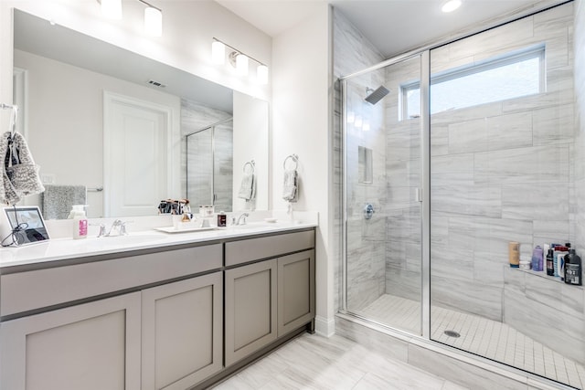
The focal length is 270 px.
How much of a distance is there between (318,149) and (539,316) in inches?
83.5

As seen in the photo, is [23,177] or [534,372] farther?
[534,372]

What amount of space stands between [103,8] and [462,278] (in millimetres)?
3431

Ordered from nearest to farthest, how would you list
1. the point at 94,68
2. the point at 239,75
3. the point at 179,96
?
the point at 94,68 → the point at 179,96 → the point at 239,75

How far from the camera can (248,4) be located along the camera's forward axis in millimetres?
2250

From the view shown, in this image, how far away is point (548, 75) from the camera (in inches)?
85.2

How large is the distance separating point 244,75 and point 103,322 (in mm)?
2059

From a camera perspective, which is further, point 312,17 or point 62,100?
point 312,17

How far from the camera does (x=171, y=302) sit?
1391 mm

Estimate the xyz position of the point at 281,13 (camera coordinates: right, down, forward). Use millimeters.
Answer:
(-90, -1560, 2357)

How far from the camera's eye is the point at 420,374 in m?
1.75

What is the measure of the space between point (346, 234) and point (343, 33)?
70.2 inches

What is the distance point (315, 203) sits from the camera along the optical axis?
2.33 m

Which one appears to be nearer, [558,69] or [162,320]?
[162,320]

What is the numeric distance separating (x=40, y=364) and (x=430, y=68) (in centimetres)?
264

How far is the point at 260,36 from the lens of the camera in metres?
2.61

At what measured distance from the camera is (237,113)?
2.42 metres

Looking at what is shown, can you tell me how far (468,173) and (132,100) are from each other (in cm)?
283

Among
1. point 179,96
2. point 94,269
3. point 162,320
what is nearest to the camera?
point 94,269

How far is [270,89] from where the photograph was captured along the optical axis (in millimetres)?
2701

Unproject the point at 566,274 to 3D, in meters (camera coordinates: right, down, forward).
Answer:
(1.92, 0.56, 1.92)

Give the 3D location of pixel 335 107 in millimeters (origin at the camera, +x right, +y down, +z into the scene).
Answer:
(360, -744, 2330)

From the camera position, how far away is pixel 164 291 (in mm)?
1361
